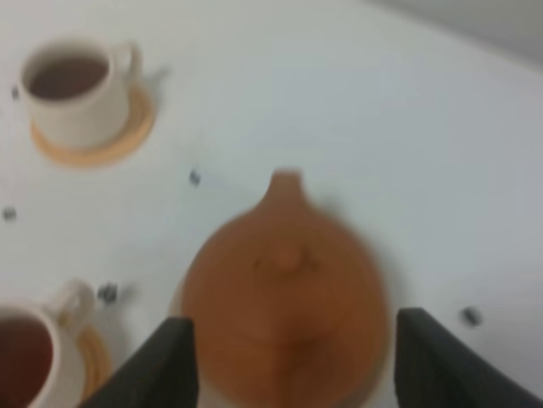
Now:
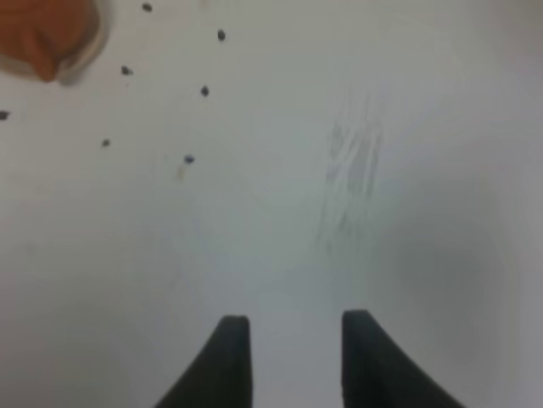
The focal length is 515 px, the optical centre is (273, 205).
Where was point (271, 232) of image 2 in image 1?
out of view
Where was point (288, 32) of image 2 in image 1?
out of view
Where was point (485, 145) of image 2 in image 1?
out of view
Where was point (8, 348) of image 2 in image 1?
out of view
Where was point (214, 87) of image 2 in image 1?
out of view
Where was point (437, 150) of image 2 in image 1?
out of view
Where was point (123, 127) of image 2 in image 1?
out of view
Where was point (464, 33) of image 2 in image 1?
out of view
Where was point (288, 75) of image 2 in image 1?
out of view
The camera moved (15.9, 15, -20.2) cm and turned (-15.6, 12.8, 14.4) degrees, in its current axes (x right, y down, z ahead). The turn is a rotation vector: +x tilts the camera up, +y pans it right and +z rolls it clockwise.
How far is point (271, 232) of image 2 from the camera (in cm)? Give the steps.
Same point in image 1: out of view, so can't triangulate
Depth by eye: about 43.1 cm
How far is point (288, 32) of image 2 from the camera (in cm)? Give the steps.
Same point in image 1: out of view, so can't triangulate
Depth by eye: about 49.6 cm
